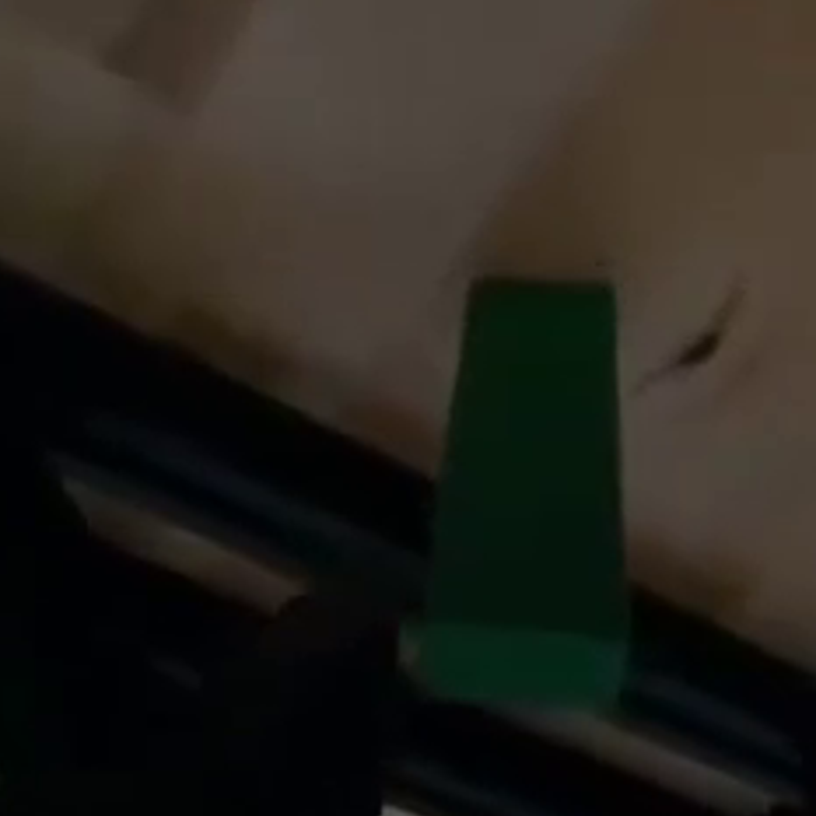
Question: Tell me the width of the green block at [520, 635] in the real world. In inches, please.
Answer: Around 0.9 inches

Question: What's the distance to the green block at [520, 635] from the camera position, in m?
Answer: Around 0.130 meters

